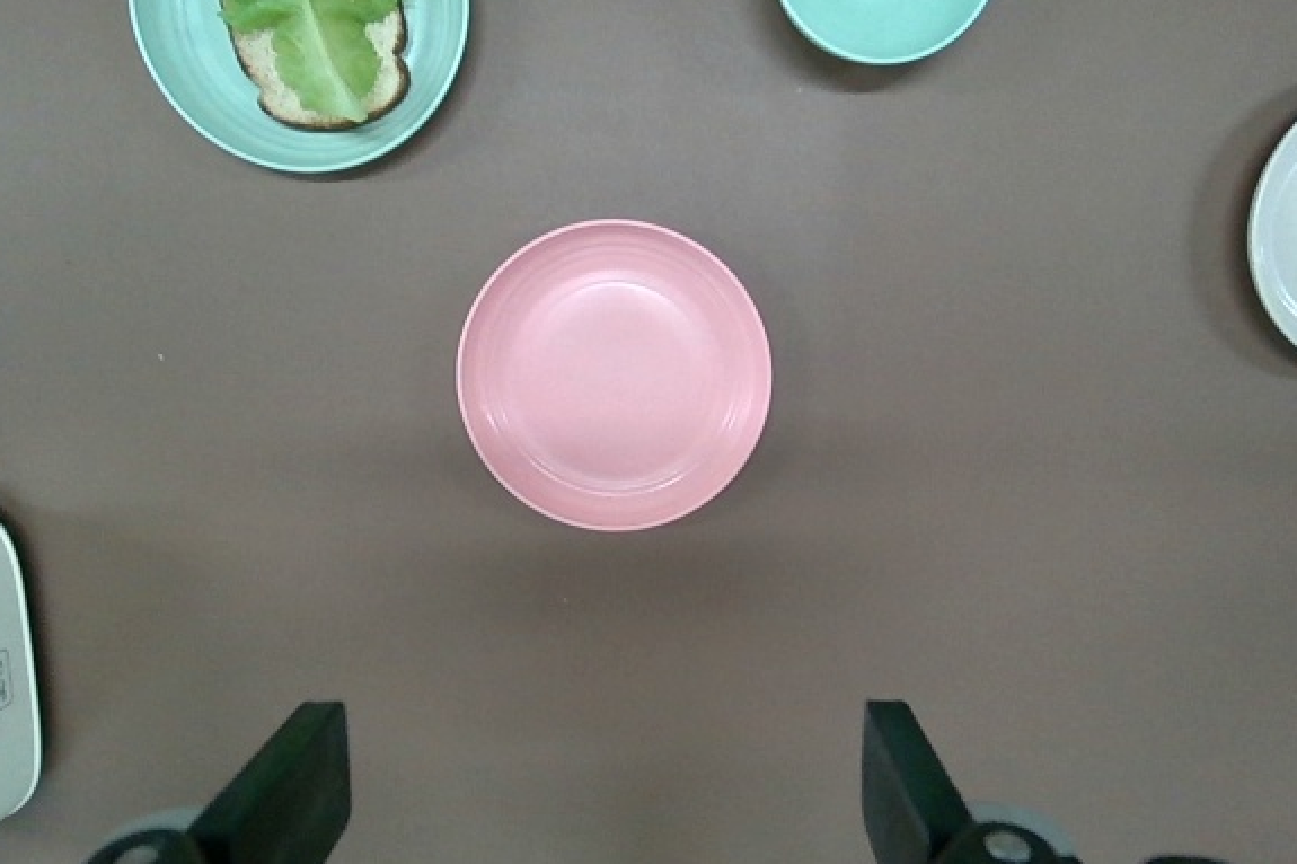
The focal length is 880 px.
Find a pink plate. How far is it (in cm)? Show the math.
Pixel: (614, 364)
Opposite edges: (459, 374), (770, 374)
Apparent size = 770 - 459 = 311 px
Actual size ≈ 19.7 cm
Distance = focal length * actual size / apparent size = 880 * 19.7 / 311 = 55.7 cm
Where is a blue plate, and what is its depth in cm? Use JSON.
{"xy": [183, 37], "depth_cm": 52.9}
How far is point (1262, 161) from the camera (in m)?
0.563
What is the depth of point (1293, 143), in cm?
54.2
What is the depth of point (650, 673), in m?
0.612
